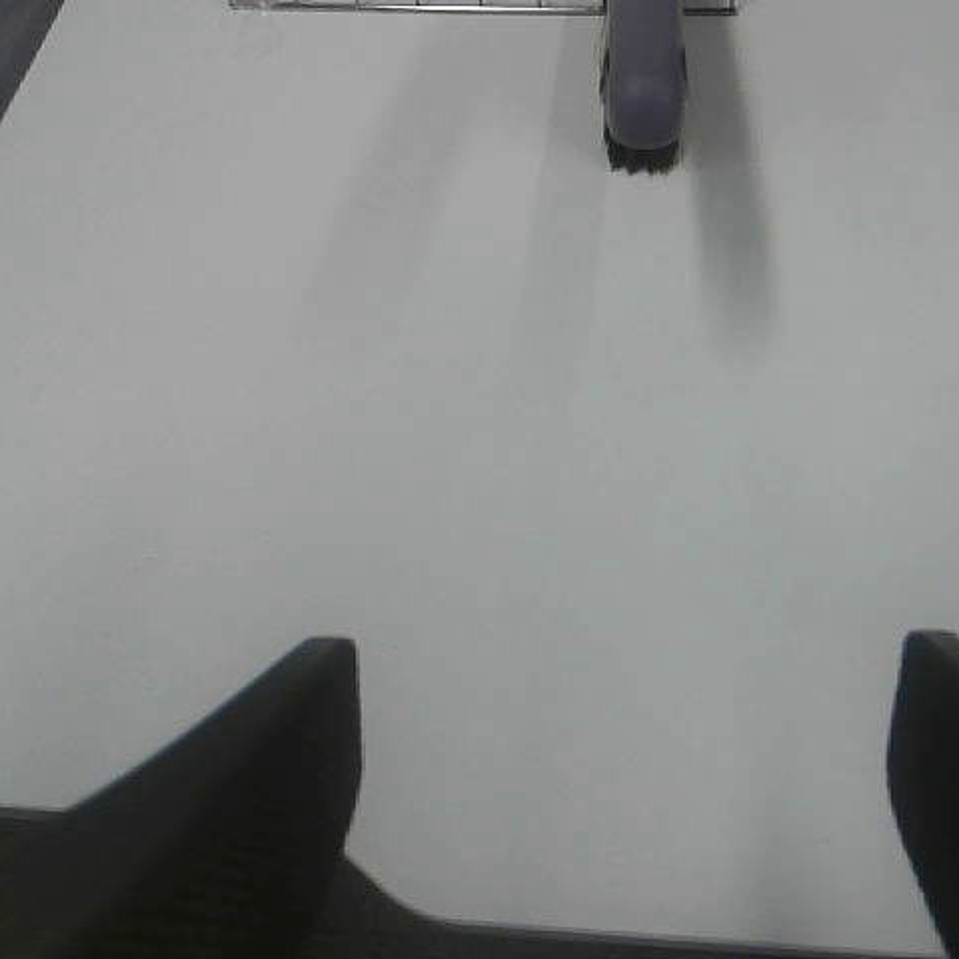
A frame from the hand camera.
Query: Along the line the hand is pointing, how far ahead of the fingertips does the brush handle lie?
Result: approximately 36.9 centimeters
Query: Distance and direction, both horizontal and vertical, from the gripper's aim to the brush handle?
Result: 1.8 centimeters to the right and 6.7 centimeters up
